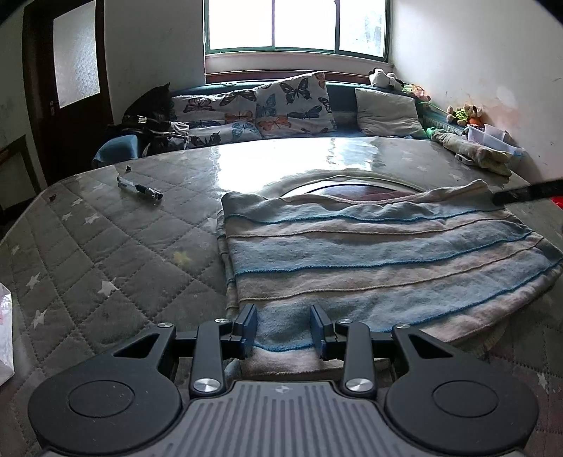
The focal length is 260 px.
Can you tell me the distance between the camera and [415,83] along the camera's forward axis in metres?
2.202

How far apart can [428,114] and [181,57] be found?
87.32 inches

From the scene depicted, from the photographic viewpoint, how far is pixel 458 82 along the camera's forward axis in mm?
1658

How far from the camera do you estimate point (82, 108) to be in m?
1.585

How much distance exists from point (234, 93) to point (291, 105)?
42.7 cm

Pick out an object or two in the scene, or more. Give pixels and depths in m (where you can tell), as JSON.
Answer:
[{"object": "white bag", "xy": [5, 334]}, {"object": "pen", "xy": [141, 188], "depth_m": 0.347}, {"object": "quilted table cover", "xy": [106, 253], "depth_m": 0.249}]

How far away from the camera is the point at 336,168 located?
1.369ft

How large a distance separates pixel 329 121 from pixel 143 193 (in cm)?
181.3

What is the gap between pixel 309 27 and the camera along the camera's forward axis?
7.032ft

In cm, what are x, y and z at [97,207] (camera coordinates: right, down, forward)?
(-29.5, -5.9, 32.9)

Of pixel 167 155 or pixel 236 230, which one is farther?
pixel 167 155

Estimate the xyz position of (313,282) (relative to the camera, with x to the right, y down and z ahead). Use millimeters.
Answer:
(22, 29, 203)

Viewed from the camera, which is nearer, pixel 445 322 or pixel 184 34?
pixel 445 322

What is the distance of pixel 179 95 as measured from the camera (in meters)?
1.628

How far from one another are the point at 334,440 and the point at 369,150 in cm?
54.5

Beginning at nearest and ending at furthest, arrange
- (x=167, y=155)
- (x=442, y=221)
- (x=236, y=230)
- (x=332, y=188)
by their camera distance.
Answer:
(x=236, y=230), (x=442, y=221), (x=332, y=188), (x=167, y=155)

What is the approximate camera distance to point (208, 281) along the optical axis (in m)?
0.224

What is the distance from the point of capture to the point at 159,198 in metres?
0.333
